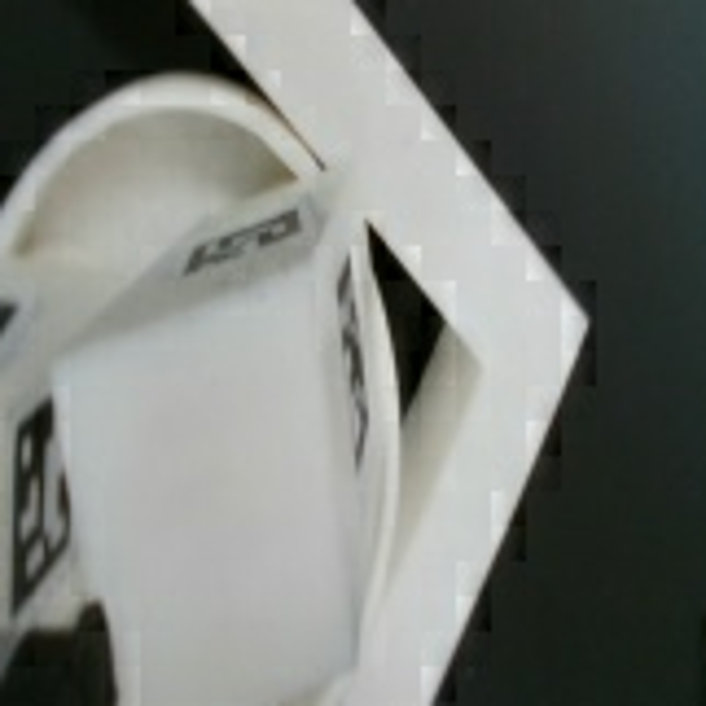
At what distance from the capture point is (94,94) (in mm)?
172

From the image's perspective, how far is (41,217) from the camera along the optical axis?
0.510 ft

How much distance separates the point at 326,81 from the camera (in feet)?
0.50

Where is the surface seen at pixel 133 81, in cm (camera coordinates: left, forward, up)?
(5.5, 17.2, 3.8)

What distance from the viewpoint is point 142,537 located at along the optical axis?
9.6cm

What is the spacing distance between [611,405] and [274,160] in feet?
0.37

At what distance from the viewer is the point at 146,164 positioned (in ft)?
0.55

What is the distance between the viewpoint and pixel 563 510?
8.43 inches

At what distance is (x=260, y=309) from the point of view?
9.4 centimetres

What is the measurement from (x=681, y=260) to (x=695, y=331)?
0.01 m

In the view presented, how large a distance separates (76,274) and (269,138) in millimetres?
46

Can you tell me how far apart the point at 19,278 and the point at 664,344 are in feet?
0.58

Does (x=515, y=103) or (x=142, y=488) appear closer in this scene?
(x=142, y=488)

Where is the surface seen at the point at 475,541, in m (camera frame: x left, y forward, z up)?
(-0.031, 0.177, -0.027)

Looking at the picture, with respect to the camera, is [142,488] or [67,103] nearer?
[142,488]

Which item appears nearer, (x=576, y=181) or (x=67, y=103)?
(x=67, y=103)

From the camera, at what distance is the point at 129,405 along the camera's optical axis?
0.09 m
